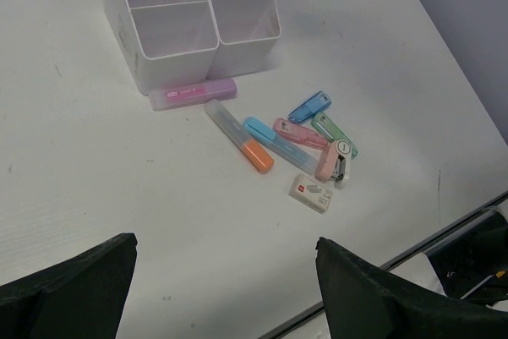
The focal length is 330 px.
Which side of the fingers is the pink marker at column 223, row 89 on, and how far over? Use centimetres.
left by 1.5
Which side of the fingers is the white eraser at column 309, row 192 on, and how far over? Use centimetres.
right by 9.9
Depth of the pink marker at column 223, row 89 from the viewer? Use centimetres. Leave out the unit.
44.1
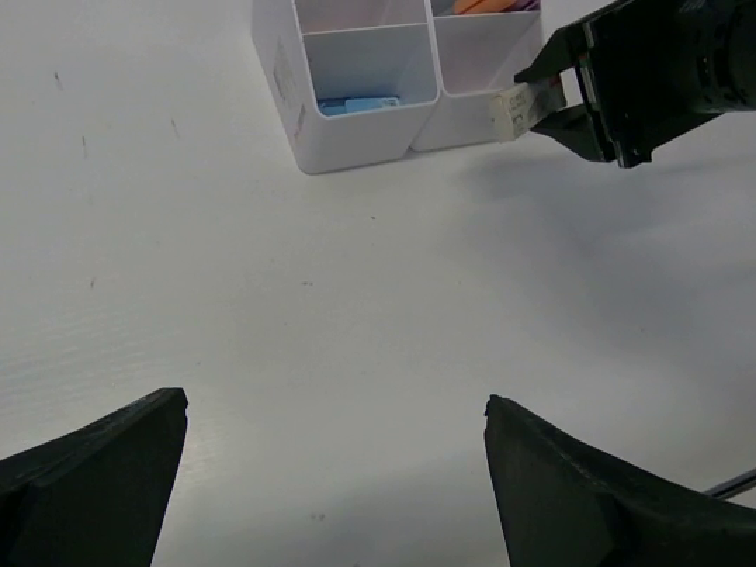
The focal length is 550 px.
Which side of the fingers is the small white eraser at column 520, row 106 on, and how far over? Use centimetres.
right by 11.1
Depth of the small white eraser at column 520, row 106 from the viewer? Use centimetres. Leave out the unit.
35.2
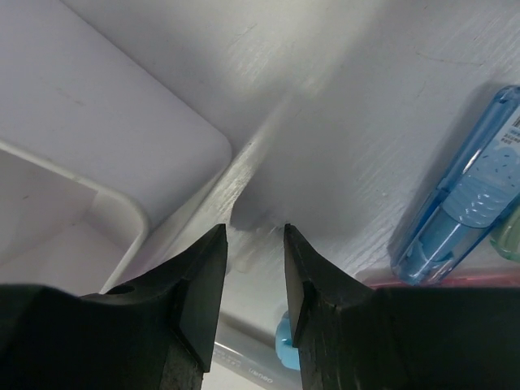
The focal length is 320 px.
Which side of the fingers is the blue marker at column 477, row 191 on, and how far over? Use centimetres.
right by 7.9
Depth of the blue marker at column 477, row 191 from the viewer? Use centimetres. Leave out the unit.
11.0
